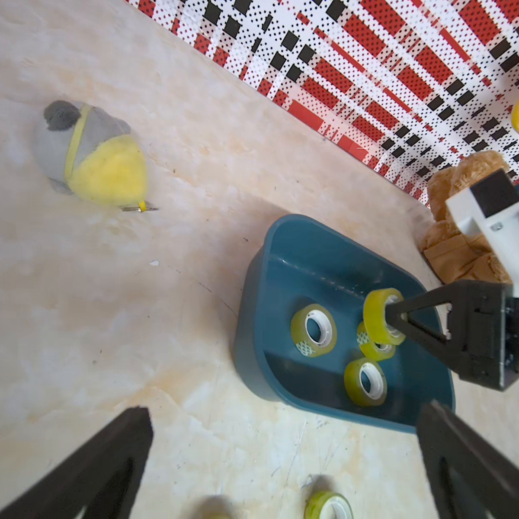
[request] What's the left-right separation from the fingertips to the yellowish tape roll at column 312, row 348? Answer in cm.
[reply] right by 2.8
[request] Along the approach vector, what's the offset from the TCP to the yellowish tape roll at column 312, row 348? Answer in cm. Just the number.
[reply] 15.5
